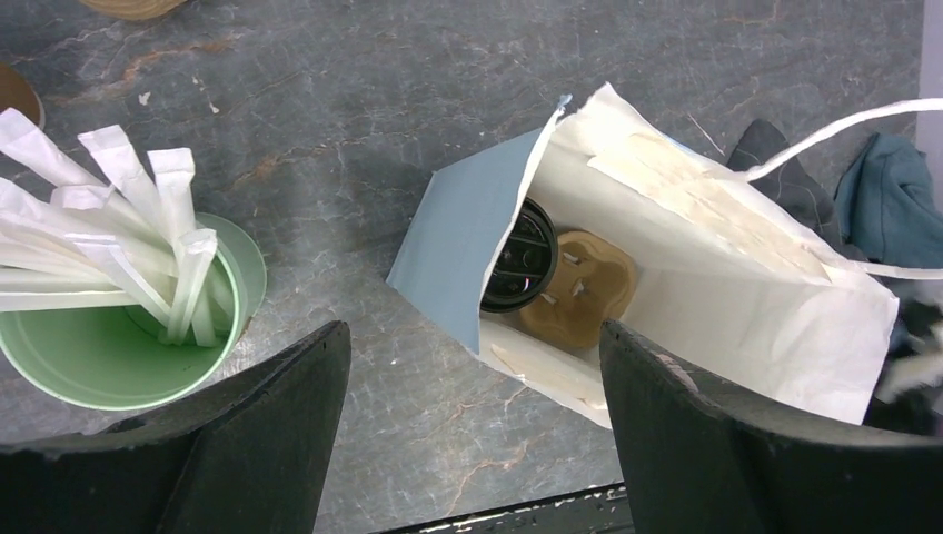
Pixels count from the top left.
The horizontal offset in the image from the tool tip to the bag at pixel (x=774, y=312) is 7.3 in right.
Projected onto the approach axis, the distance from the fingertips to the bag at pixel (x=774, y=312) comes to 3.3 in.
